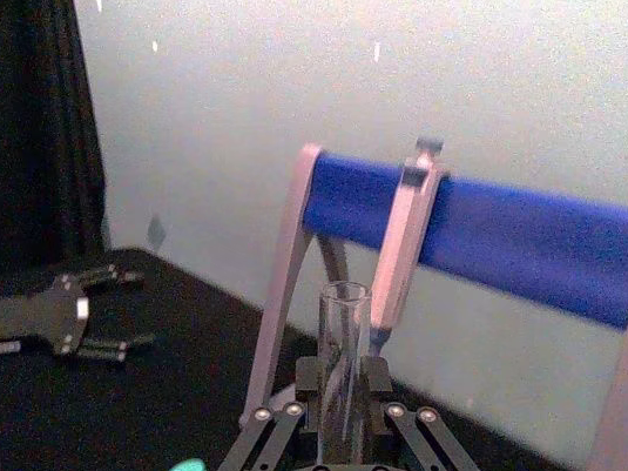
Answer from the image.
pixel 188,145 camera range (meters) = 0.735
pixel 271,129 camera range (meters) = 0.598
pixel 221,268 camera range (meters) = 0.754
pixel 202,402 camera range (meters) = 0.495
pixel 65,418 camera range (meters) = 0.467
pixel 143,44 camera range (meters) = 0.753
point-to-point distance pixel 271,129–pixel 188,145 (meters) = 0.200
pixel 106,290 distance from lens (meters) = 0.444
